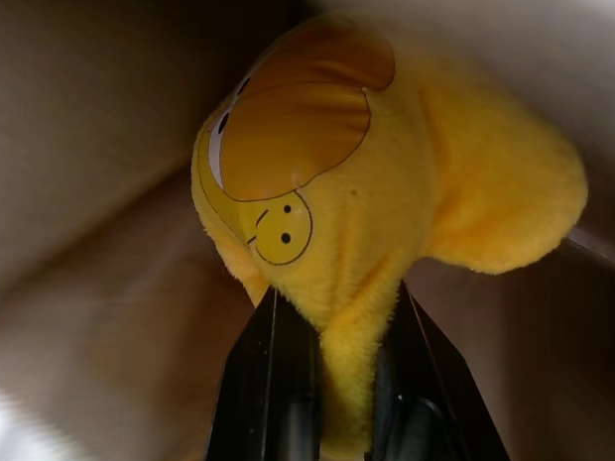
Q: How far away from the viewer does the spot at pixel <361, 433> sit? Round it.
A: Around 8 cm.
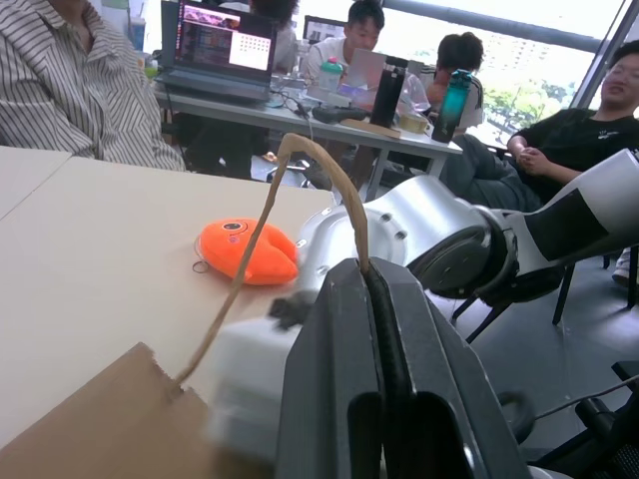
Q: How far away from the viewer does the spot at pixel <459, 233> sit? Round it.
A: Around 23 cm.
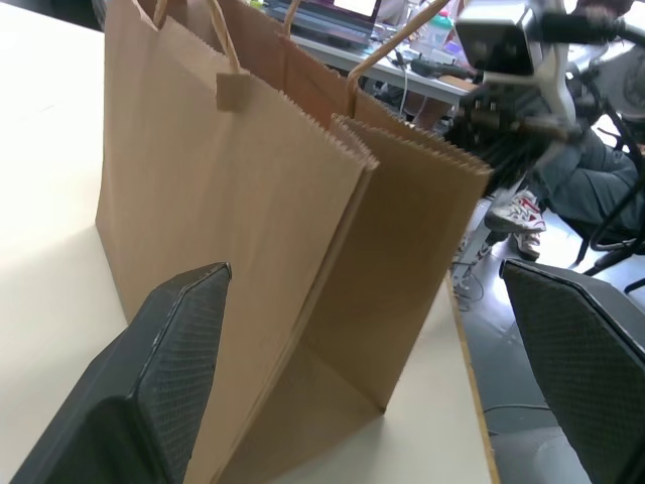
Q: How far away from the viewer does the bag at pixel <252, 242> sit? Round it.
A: Around 13 cm.
